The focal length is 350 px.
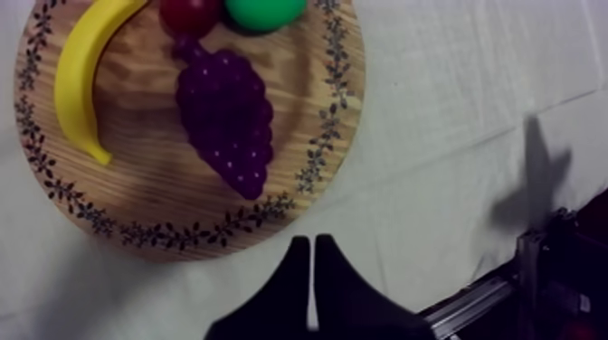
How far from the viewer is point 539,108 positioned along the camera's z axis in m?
0.366

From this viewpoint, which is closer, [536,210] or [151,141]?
[151,141]

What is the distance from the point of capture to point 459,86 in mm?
334

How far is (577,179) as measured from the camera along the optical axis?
0.403 m

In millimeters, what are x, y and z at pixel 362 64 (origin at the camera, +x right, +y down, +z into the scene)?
(51, -95, 295)

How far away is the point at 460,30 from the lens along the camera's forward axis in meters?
0.326

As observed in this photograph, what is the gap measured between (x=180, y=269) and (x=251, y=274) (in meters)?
0.067

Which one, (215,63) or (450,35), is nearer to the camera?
(215,63)

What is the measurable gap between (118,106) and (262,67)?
13.1cm

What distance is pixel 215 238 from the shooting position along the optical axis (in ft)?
0.956

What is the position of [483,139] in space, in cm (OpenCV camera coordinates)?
(19.8, -3.7, 34.9)

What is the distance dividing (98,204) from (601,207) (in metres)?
0.694

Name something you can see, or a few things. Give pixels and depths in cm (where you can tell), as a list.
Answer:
- green round fruit (265,9)
- banana (80,71): 22.6 cm
- small red fruit (189,13)

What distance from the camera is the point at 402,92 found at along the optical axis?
320 millimetres

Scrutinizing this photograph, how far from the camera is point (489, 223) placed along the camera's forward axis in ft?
1.207

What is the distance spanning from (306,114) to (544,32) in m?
0.350

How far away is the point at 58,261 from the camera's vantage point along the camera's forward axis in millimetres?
272
